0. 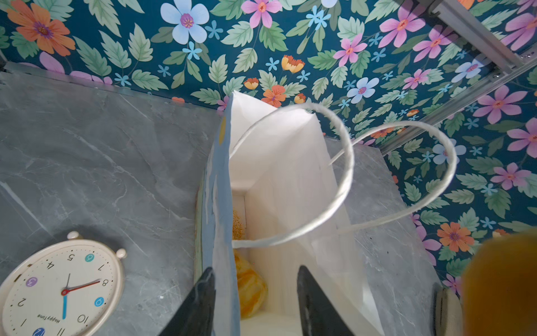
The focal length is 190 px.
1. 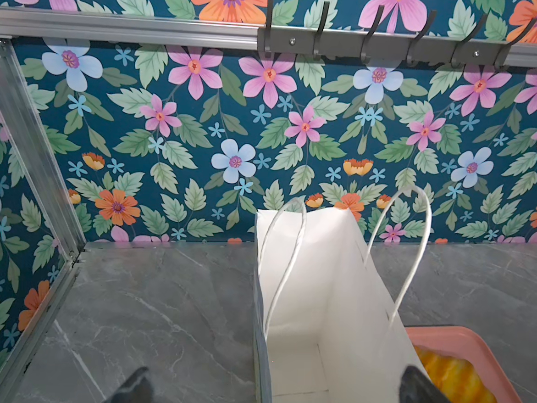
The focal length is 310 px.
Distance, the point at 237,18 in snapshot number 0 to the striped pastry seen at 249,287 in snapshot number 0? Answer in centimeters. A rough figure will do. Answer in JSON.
{"estimate_cm": 46}
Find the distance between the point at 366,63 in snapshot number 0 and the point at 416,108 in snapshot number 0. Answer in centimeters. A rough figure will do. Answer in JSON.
{"estimate_cm": 33}
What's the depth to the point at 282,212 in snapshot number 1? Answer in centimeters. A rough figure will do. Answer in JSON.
{"estimate_cm": 34}
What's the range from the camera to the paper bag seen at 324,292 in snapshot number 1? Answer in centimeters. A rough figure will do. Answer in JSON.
{"estimate_cm": 43}
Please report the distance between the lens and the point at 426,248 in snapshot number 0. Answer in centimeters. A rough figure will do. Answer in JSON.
{"estimate_cm": 69}
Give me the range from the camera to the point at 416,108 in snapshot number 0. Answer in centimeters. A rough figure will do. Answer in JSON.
{"estimate_cm": 66}
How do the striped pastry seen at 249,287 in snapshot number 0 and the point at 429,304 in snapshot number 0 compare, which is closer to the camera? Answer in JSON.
{"estimate": "striped pastry seen at 249,287 in snapshot number 0"}
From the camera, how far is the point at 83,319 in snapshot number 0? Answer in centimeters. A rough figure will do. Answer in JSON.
{"estimate_cm": 24}
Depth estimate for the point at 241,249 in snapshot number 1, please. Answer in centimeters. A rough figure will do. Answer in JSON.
{"estimate_cm": 67}
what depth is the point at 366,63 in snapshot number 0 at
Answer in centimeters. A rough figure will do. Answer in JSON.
{"estimate_cm": 49}
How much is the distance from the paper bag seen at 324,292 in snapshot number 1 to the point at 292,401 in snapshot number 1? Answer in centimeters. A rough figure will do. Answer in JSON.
{"estimate_cm": 16}
